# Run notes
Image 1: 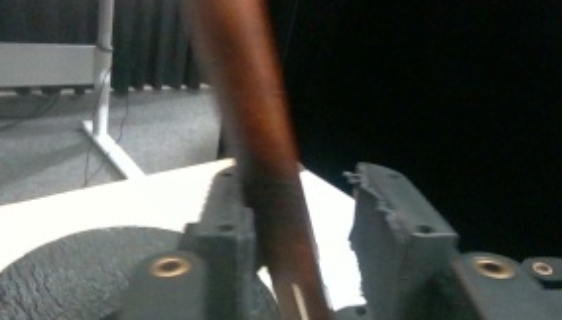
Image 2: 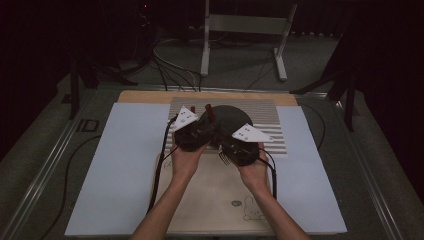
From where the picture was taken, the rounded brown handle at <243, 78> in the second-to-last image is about 9.0 centimeters away.
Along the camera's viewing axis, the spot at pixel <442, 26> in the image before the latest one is 97.7 centimeters out.
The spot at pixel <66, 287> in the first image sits 30.0 centimeters from the camera.
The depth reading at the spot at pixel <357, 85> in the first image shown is 116.0 centimeters.
